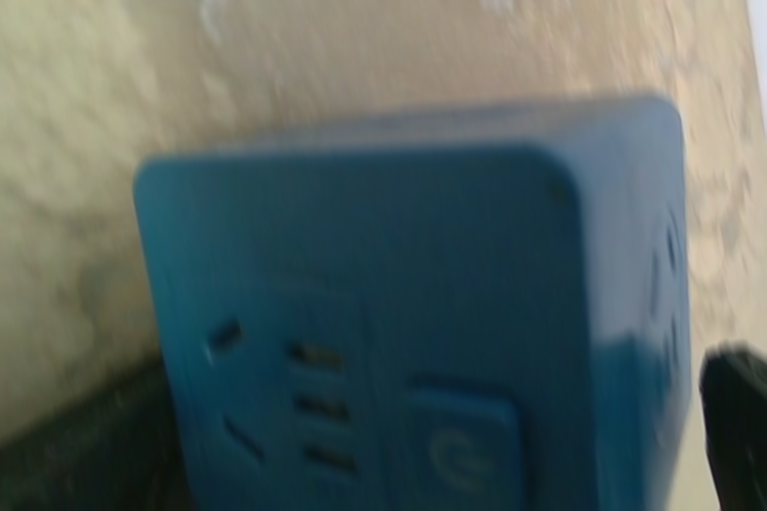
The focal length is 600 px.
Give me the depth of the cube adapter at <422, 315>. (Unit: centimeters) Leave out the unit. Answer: 6.0
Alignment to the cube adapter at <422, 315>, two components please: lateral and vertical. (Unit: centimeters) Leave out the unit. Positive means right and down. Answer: [-0.3, -3.3]
